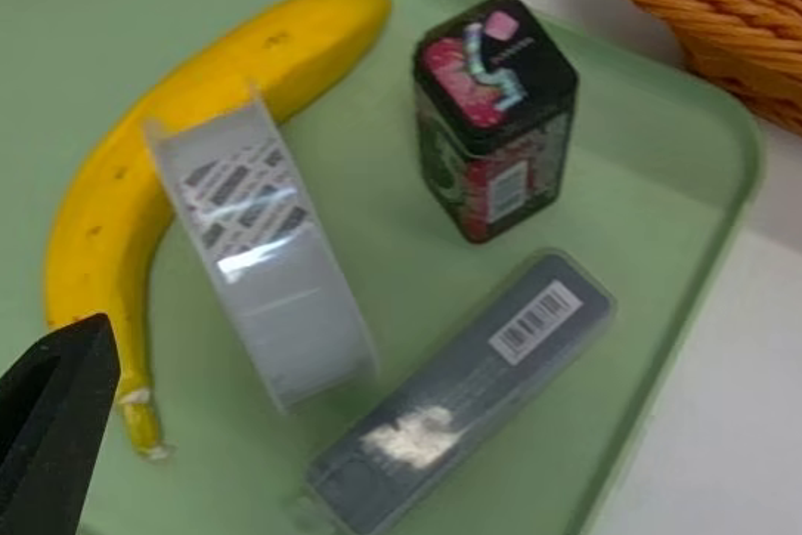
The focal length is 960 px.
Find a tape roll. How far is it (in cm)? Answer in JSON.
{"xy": [266, 246], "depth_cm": 27.1}
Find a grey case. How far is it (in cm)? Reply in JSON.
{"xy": [464, 396], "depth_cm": 33.8}
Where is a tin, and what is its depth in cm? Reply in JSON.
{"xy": [497, 114], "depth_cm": 29.4}
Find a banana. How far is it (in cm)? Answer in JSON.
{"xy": [107, 226], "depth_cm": 34.2}
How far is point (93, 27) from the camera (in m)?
0.410
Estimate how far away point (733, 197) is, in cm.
36.9
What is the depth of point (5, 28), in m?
0.412
